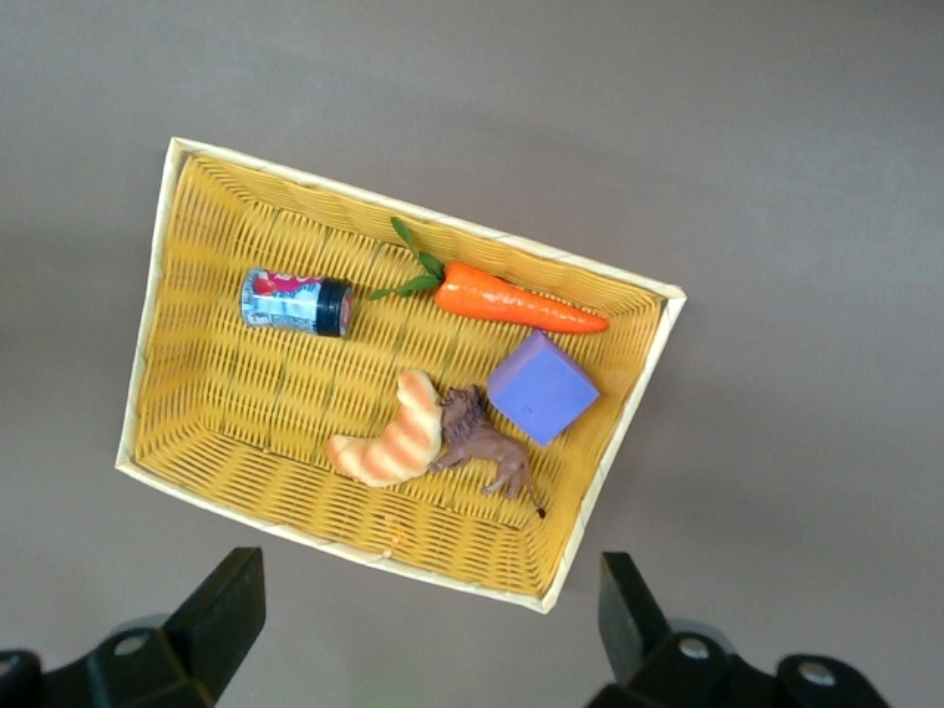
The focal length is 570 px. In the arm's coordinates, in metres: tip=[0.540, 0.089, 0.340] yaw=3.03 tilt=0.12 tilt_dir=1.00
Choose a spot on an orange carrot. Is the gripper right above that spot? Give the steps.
Orange carrot: at (466, 291)
Where the gripper would land: (479, 341)
Offset right in the picture ≈ -0.008 m
Offset up in the picture ≈ 0.046 m
Picture right, in the arm's axes = (cos(yaw), sin(yaw)) = (cos(3.03), sin(3.03)) = (-0.994, 0.111)
Picture up, in the arm's axes = (-sin(yaw), cos(yaw)) = (-0.111, -0.994)
Move = offset right × picture right + offset up × picture up = -0.008 × (-0.994, 0.111) + 0.046 × (-0.111, -0.994) = (0.003, -0.047) m
New position = tip + move = (0.540, 0.089) + (0.003, -0.047) = (0.543, 0.042) m
Length of the move = √(0.003² + (-0.047)²) = 0.047 m
Lined up (within 0.02 m)? 0.047 ≥ 0.02, so no
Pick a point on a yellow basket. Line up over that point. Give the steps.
Yellow basket: at (238, 404)
Where the gripper would land: (479, 341)
Offset right in the picture ≈ -0.217 m
Offset up in the picture ≈ -0.058 m
Picture right, in the arm's axes = (cos(yaw), sin(yaw)) = (cos(3.03), sin(3.03)) = (-0.994, 0.111)
Picture up, in the arm's axes = (-sin(yaw), cos(yaw)) = (-0.111, -0.994)
Move = offset right × picture right + offset up × picture up = -0.217 × (-0.994, 0.111) + (-0.058) × (-0.111, -0.994) = (0.222, 0.034) m
New position = tip + move = (0.540, 0.089) + (0.222, 0.034) = (0.762, 0.123) m
Length of the move = √(0.222² + 0.034²) = 0.225 m
Lined up before the move (within 0.02 m)? 0.225 ≥ 0.02, so no
